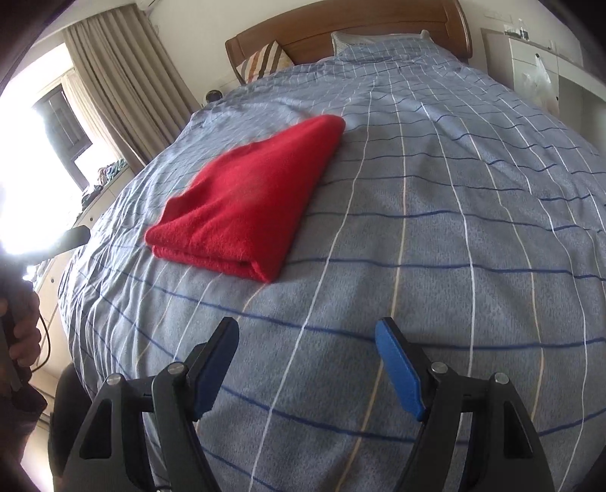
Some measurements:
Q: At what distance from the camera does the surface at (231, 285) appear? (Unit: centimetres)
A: roughly 17.3 cm
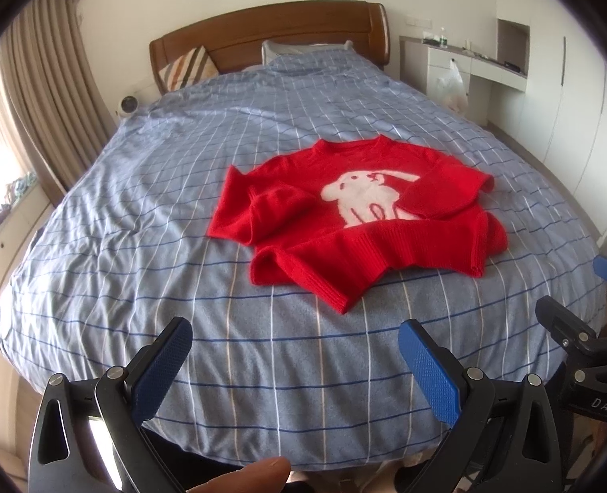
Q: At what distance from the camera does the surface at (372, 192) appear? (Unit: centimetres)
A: roughly 36.1 cm
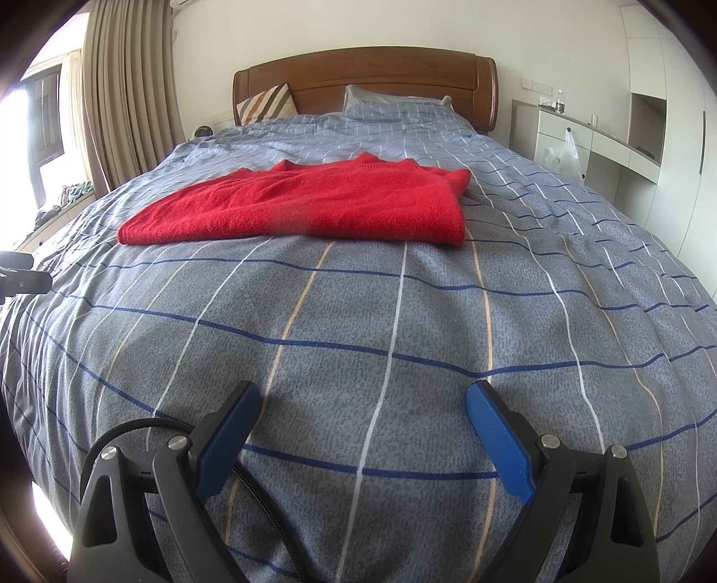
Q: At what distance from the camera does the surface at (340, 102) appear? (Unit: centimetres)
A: roughly 138.2 cm
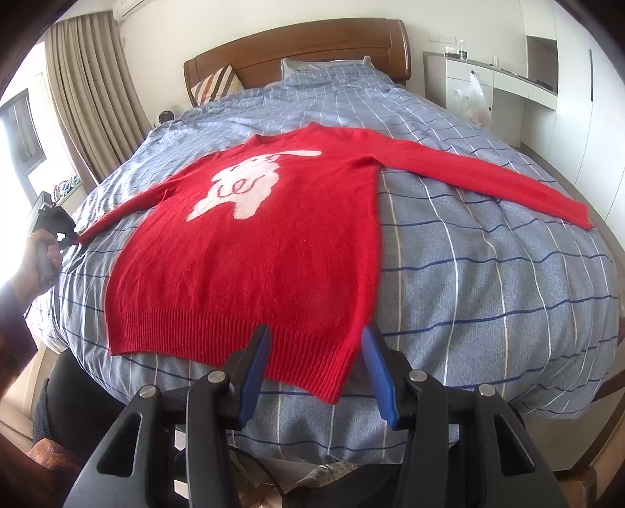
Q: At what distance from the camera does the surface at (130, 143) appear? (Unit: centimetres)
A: roughly 156.5 cm
